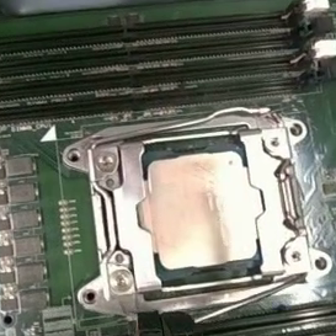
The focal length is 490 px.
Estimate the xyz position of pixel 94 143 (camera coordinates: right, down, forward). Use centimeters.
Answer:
(-3.0, -1.0, 19.5)

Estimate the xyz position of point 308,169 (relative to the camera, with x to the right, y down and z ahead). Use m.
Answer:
(0.059, 0.000, 0.211)

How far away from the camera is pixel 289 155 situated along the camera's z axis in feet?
0.675

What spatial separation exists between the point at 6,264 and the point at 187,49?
11.5 cm

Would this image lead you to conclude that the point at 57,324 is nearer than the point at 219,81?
Yes

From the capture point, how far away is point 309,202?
209mm

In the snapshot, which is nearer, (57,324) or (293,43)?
(57,324)

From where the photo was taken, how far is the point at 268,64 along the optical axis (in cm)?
21.2

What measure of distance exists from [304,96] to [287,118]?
14 mm

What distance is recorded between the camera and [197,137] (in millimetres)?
200

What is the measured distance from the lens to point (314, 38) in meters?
0.205

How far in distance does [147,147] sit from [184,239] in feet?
0.129

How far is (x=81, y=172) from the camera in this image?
0.196 metres

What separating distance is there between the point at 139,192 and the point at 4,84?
0.070 metres

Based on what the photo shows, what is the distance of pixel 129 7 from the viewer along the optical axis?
8.23 inches

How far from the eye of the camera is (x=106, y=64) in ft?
0.662
